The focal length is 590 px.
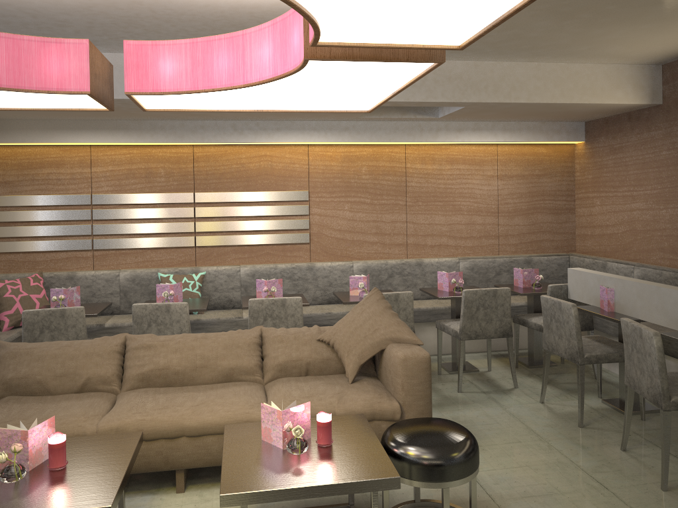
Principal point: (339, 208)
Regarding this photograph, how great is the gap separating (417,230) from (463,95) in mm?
1696

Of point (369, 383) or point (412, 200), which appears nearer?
point (369, 383)

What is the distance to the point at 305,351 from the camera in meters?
3.44

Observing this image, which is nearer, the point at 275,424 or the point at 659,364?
the point at 275,424

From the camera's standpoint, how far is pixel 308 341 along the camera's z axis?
11.4 feet

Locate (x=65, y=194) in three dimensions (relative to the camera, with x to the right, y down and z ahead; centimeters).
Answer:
(-246, -12, 526)

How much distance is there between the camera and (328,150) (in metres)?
5.65

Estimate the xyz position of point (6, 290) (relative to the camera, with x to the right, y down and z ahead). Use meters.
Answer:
(-2.67, 0.66, 4.70)

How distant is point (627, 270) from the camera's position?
16.5 ft

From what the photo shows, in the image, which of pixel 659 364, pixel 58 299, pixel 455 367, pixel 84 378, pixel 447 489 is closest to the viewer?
pixel 447 489

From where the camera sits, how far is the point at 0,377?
317 cm

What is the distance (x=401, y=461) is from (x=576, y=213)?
4.42m

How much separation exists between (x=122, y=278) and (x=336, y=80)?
12.0 feet

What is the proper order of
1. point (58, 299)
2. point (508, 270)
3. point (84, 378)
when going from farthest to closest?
point (508, 270) > point (58, 299) > point (84, 378)

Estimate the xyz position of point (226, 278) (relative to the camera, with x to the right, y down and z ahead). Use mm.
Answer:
(-1028, 639, 5329)

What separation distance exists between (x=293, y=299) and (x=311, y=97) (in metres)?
1.87

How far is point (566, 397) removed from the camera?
416 centimetres

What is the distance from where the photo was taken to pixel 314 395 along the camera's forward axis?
122 inches

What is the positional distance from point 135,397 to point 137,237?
2479 mm

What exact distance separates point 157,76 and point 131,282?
319 cm

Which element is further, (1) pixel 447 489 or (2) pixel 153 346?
(2) pixel 153 346

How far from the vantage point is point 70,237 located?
5.27 m

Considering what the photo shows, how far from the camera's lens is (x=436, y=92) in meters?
4.49
